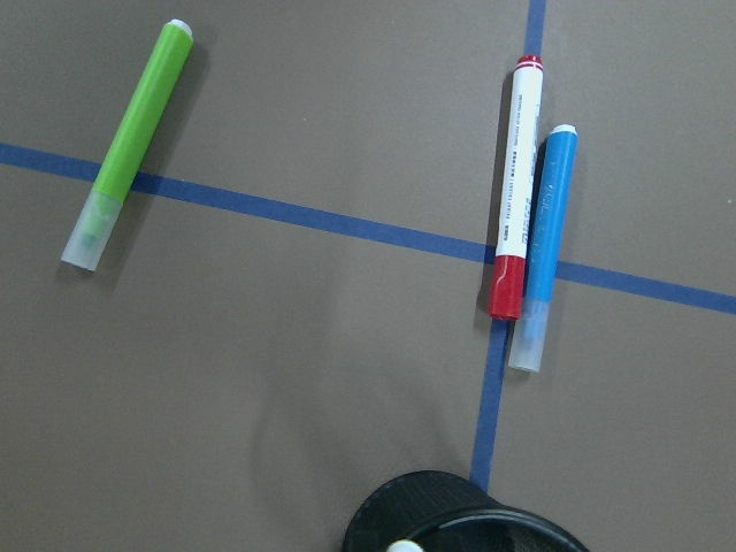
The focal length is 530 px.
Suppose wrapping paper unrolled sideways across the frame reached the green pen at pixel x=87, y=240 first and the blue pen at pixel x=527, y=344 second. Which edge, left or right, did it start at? left
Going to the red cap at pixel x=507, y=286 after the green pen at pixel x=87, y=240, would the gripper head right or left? right
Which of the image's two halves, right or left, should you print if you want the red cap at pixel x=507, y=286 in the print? right
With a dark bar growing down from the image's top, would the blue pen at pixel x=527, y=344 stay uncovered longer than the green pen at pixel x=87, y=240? yes
